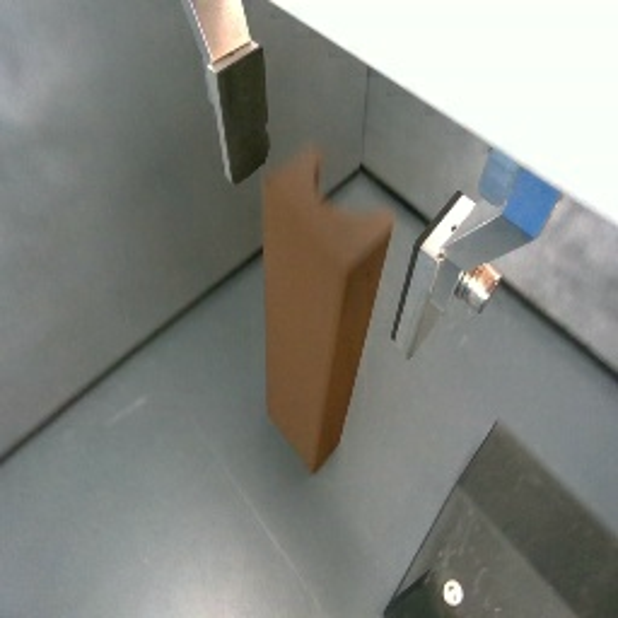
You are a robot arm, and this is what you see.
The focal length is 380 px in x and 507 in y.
(1) what is distance of the surface at (327, 88) to the camera
In centimetres, please. Leave out the unit.
Solution: 36.1
(2) What's the camera depth reading for the surface at (126, 496)? In centimetres, please. Leave out the unit.
Solution: 23.4
(3) Please give distance of the surface at (37, 392) from the surface at (471, 329). In centimetres, please. Leave out the unit.
Solution: 32.1
(4) Tell me the distance between the surface at (27, 182) and the surface at (126, 496). In centimetres, please. Leave out the unit.
Solution: 16.1
(5) closest to cam between the surface at (27, 182) and the surface at (587, 353)?
Solution: surface at (27, 182)
(6) How far away does the surface at (471, 329) sit from the point where this was shot? In centimetres, please. Leave out the unit.
Solution: 31.0
(7) Measure how far the surface at (327, 88) and the surface at (124, 302) are from each other. In centimetres, please. Leave out the unit.
Solution: 23.7
(8) Under 60 cm from the camera, the surface at (37, 392)?
Solution: yes
